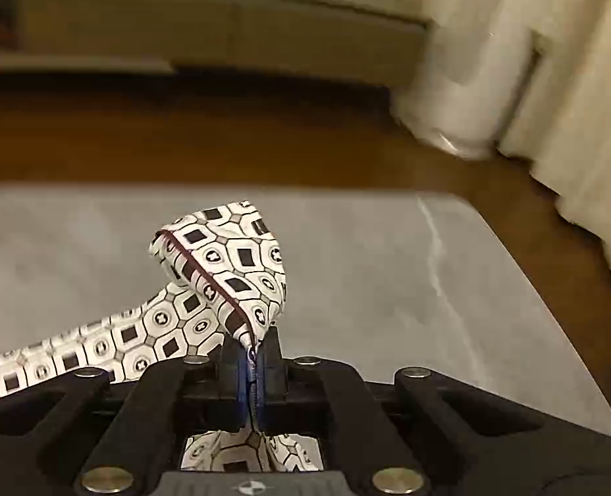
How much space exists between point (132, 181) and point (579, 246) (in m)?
1.368

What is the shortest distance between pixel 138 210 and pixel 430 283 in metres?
0.221

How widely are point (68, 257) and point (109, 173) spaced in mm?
851

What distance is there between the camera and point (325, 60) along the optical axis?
1342mm

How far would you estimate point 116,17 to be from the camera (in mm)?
1077

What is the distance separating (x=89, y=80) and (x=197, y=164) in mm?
530

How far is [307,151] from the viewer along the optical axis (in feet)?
4.469

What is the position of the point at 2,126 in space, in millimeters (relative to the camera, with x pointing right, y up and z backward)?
(-786, 313, -1077)

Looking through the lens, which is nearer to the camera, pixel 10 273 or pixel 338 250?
pixel 10 273

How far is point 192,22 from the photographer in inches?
45.23

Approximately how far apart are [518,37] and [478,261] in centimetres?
129.1

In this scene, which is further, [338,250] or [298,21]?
[298,21]

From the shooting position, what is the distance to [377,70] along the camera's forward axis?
1408 millimetres

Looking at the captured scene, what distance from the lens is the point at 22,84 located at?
124.5 centimetres

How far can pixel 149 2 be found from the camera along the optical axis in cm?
107.7

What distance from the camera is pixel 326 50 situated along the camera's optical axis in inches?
51.84

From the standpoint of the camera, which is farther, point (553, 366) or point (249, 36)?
point (249, 36)

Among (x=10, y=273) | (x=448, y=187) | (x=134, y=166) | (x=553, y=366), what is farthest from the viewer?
(x=448, y=187)

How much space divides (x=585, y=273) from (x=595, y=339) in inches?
11.10

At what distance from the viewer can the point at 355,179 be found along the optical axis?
1.327 m

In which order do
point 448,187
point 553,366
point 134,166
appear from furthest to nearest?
point 448,187
point 134,166
point 553,366

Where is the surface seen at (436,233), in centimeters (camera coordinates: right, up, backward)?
(11.3, 1.2, -41.2)

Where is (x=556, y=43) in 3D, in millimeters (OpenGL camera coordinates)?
(859, 666, -1391)
